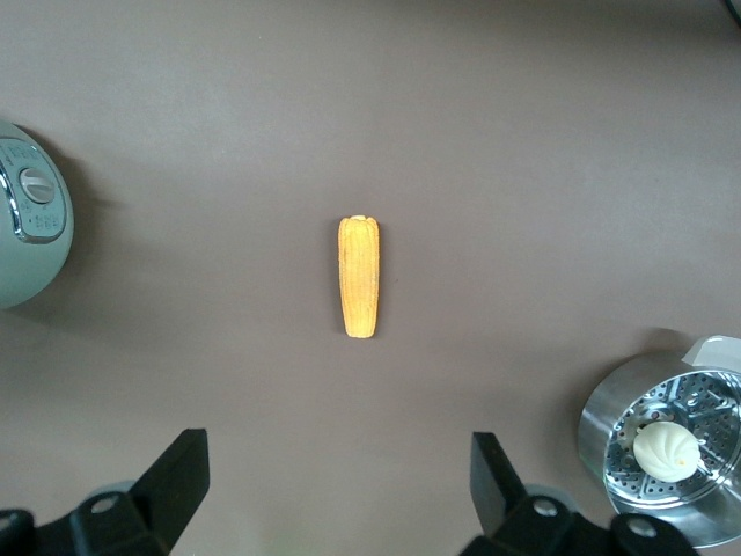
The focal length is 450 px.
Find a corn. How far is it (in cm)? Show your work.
Pixel: (359, 231)
Edge pixels: (358, 216), (358, 337)
Size in pixels = 337 - 216 = 121 px
Real size: about 15.6 cm
Distance from the camera = focal length * real size / size in pixels = 450 * 15.6 / 121 = 58.0 cm
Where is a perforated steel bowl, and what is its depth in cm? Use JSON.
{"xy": [711, 387], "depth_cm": 60.8}
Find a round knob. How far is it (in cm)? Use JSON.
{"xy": [37, 185], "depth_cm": 49.5}
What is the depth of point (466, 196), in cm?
58.0
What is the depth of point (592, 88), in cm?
55.8
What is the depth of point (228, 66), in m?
0.556
